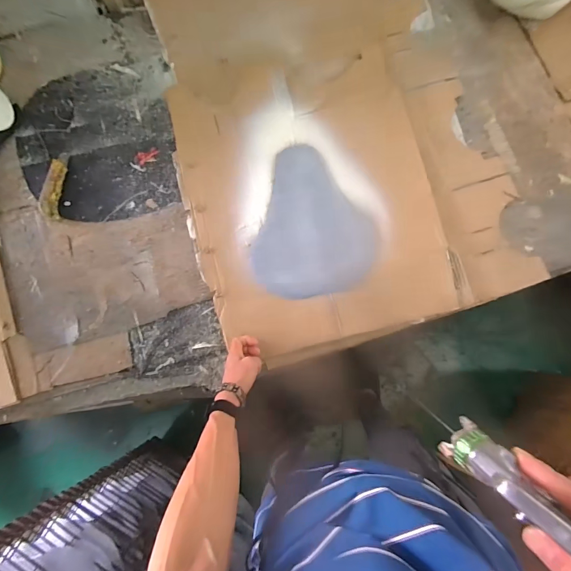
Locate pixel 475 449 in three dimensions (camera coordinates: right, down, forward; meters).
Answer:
(0.144, 0.124, 0.252)

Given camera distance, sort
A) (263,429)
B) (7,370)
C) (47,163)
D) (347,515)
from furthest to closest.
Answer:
(263,429)
(47,163)
(7,370)
(347,515)

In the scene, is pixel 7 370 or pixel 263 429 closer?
pixel 7 370

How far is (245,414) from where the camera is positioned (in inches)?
51.27

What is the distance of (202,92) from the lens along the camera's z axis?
2.377ft

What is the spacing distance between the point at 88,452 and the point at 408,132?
65.11 inches

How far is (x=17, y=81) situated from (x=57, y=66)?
9.3cm

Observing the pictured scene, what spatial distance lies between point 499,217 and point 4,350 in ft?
3.391

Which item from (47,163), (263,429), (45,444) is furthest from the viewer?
(45,444)

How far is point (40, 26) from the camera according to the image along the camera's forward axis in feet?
2.502

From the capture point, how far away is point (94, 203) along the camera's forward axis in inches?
28.22

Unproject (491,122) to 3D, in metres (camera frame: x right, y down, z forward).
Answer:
(0.467, -0.369, 0.753)

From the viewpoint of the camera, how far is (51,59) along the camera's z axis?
775mm

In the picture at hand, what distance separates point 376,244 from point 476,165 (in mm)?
282

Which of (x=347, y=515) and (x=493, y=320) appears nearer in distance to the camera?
(x=347, y=515)

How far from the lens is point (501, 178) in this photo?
698 millimetres

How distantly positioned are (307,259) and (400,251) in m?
0.186

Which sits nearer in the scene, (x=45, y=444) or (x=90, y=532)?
(x=90, y=532)

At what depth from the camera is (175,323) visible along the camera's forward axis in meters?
0.695

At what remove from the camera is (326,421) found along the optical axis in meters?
1.347

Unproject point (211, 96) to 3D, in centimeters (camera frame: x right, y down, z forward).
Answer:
(-16.0, -40.9, 72.6)

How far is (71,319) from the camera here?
27.53 inches

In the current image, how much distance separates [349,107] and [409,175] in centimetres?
21.0
